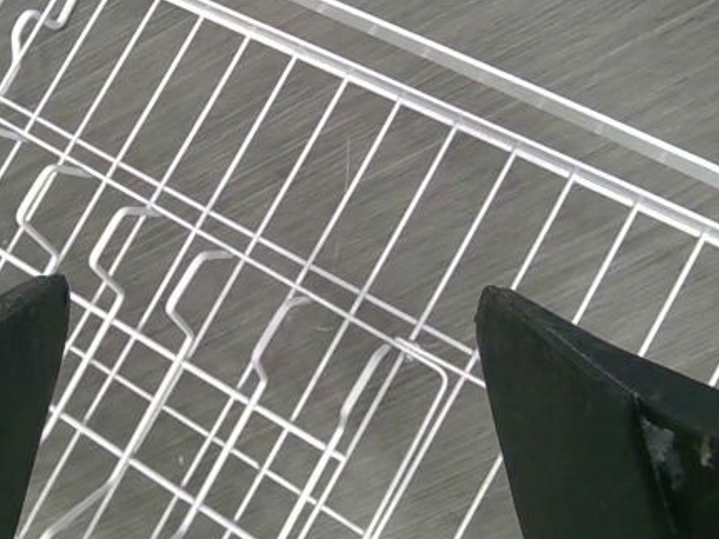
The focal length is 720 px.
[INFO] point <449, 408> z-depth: 0.332m
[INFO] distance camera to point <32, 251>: 0.365m
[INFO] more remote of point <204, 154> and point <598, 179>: point <204, 154>
